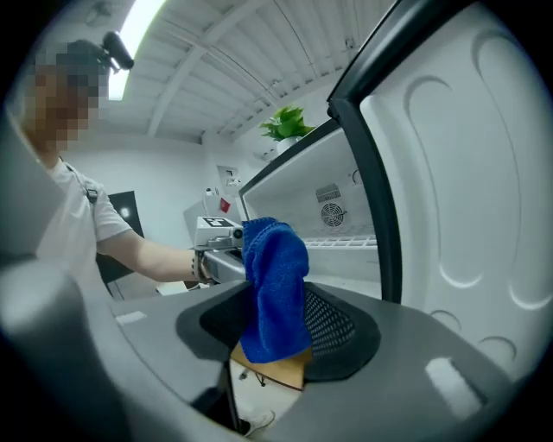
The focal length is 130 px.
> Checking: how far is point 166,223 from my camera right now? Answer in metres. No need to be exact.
Depth: 1.36 metres.
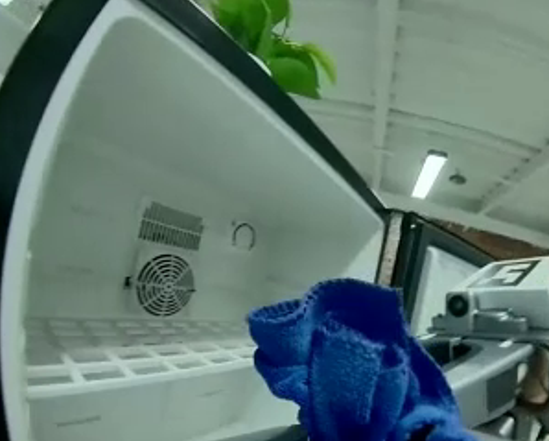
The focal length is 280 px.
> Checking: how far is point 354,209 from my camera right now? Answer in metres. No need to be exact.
Depth: 0.34 metres.
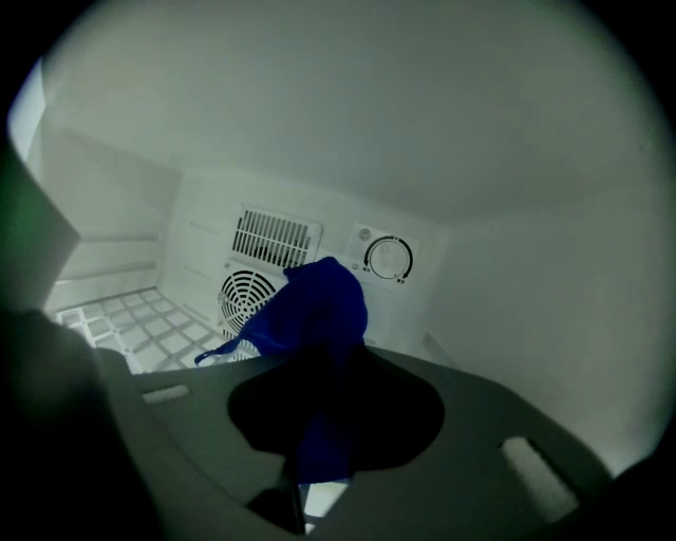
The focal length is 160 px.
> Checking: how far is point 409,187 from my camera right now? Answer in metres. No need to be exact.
Depth: 0.09 metres.
